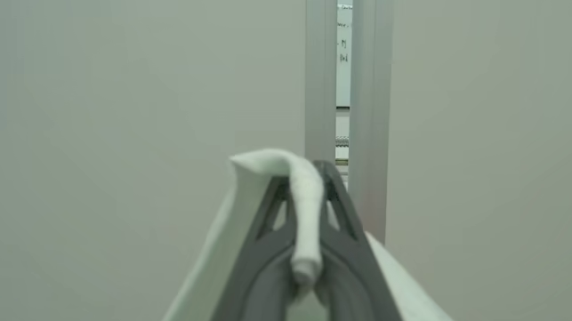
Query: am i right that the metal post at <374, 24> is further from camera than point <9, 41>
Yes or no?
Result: yes
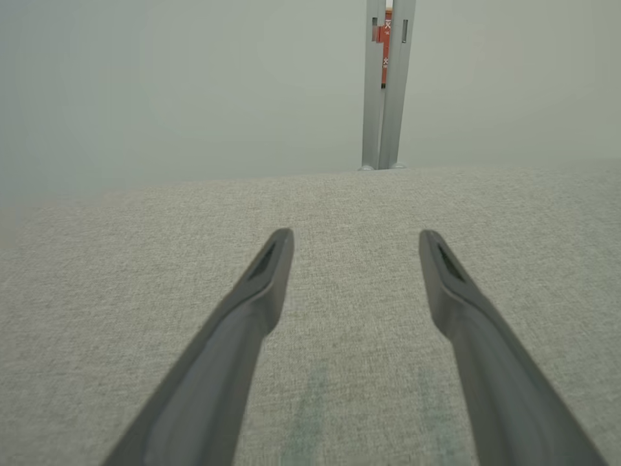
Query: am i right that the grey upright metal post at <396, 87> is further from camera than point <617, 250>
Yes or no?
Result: yes
